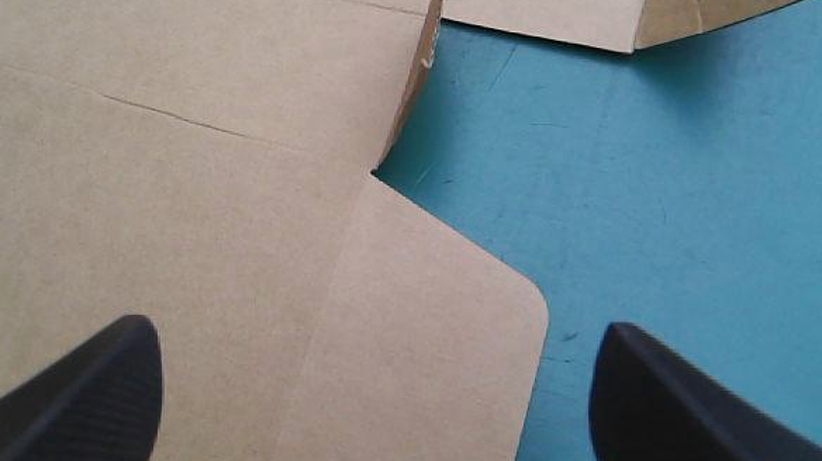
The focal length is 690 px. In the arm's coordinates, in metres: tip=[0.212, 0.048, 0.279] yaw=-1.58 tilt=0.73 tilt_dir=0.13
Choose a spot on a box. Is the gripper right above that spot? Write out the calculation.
Box: pixel (203, 93)
Spot straight below the gripper: (425, 413)
Offset right in the picture: about -0.118 m
Offset up in the picture: about 0.164 m
Picture right, in the arm's axes = (cos(yaw), sin(yaw)) = (cos(-1.58), sin(-1.58)) = (-0.009, -1.000)
Picture up, in the arm's axes = (-sin(yaw), cos(yaw)) = (1.000, -0.009)
Move = offset right * picture right + offset up * picture up = -0.118 * (-0.009, -1.000) + 0.164 * (1.000, -0.009) = (0.165, 0.117) m
Goal = tip + move = (0.212, 0.048) + (0.165, 0.117) = (0.377, 0.165) m
Distance to move = sqrt(0.165^2 + 0.117^2) = 0.202 m
Lined up (within 0.02 m)? 0.202 >= 0.02, so no
